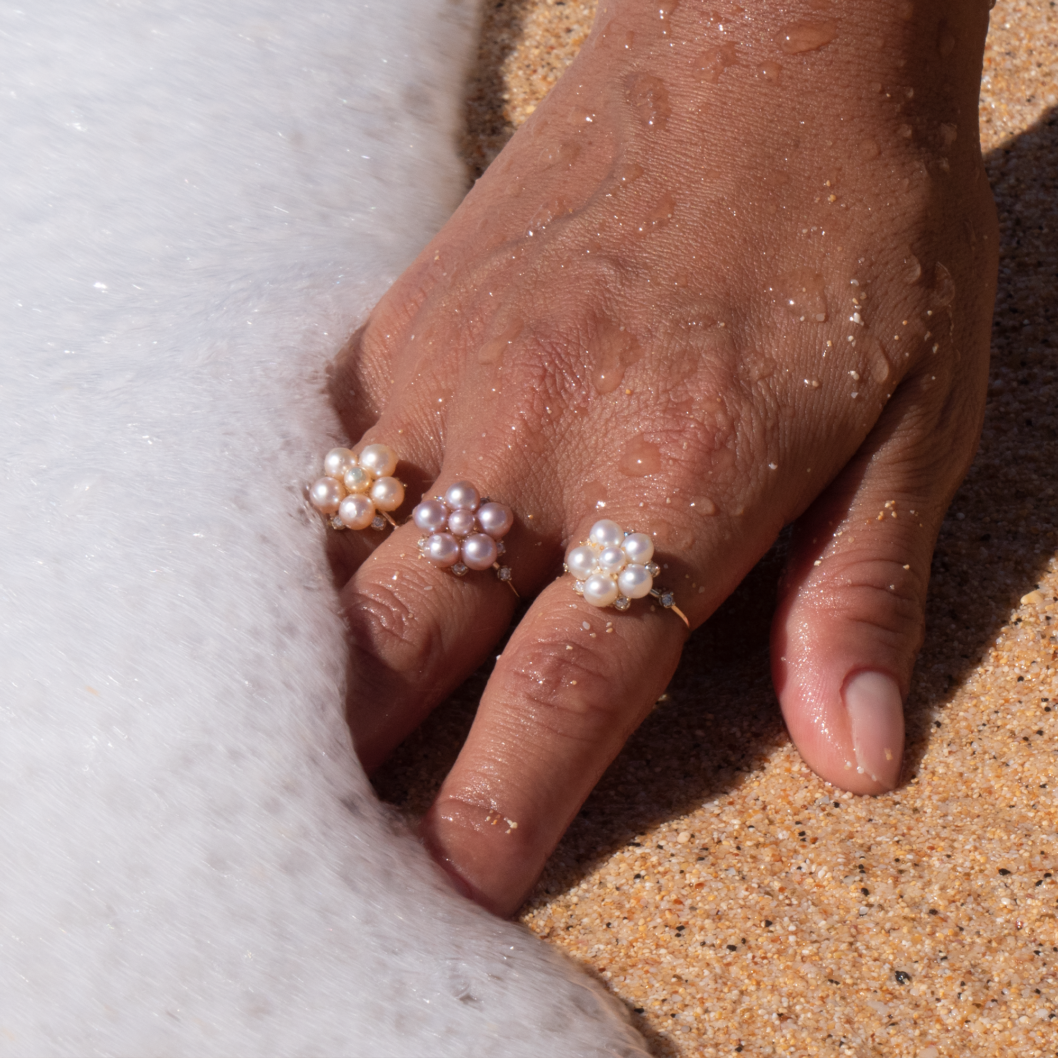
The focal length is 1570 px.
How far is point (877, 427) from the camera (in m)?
0.208
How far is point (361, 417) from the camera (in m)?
0.223
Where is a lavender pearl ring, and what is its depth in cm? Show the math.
Location: (463, 531)
Endpoints: (421, 502), (516, 591)
Size in the image = √((516 − 421)² + (591 − 502)²) = 130 px
Real size ≈ 1.6 cm
Depth = focal length × real size ÷ size in the image = 1570 × 1.6 ÷ 130 = 19.3 cm
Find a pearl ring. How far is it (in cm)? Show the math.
Location: (617, 569)
Endpoints: (577, 546), (690, 622)
Size in the image = √((690 − 577)² + (622 − 546)²) = 136 px
Real size ≈ 1.7 cm
Depth = focal length × real size ÷ size in the image = 1570 × 1.7 ÷ 136 = 19.6 cm
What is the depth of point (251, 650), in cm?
19.3
